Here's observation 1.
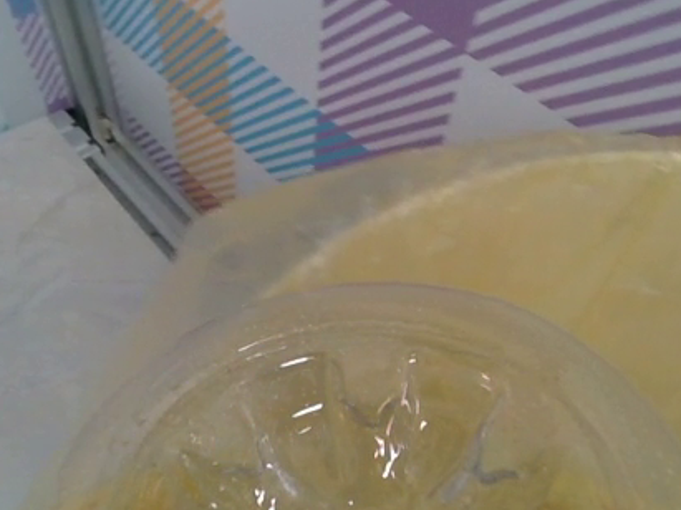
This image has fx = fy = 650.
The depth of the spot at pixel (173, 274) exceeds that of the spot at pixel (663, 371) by 27 cm.
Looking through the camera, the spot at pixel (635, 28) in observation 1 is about 21 cm away.
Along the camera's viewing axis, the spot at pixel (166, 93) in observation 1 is 52 cm out.
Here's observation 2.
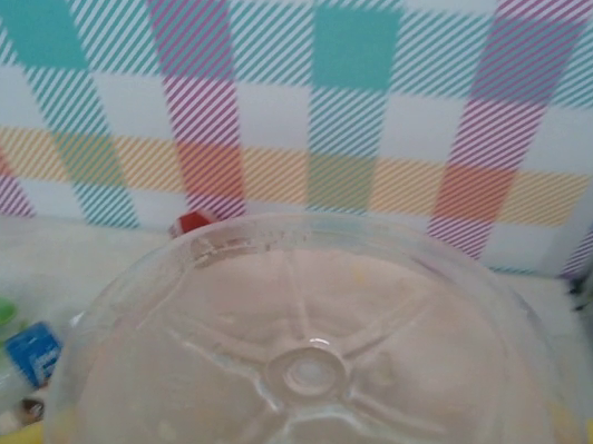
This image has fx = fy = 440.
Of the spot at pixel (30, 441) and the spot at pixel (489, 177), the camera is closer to the spot at pixel (30, 441).
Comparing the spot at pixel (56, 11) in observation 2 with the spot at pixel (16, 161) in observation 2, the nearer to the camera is the spot at pixel (56, 11) in observation 2.
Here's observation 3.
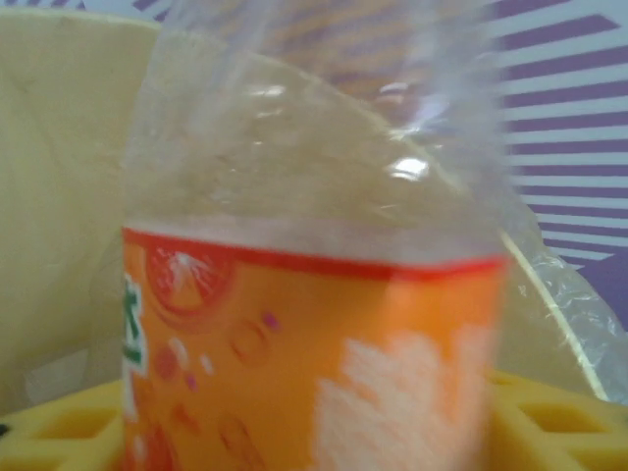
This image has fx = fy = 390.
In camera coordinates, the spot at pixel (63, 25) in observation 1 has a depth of 54 cm.
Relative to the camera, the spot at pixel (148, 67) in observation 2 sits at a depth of 51 cm.
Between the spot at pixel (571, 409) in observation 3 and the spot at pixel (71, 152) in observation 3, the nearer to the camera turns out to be the spot at pixel (571, 409) in observation 3.
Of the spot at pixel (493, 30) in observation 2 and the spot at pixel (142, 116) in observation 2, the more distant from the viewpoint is the spot at pixel (142, 116) in observation 2.
